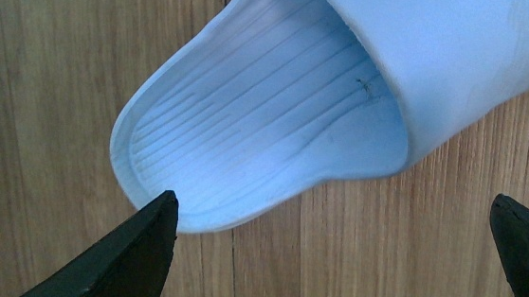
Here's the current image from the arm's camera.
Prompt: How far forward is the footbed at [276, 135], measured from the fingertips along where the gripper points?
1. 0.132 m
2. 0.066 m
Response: 2.

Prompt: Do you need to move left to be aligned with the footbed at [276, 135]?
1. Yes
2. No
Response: 1.

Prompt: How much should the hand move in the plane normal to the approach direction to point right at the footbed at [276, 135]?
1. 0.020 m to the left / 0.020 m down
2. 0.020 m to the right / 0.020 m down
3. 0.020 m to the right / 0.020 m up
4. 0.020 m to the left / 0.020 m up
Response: 1.

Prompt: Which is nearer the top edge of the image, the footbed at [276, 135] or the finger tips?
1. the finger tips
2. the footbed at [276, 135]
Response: 2.

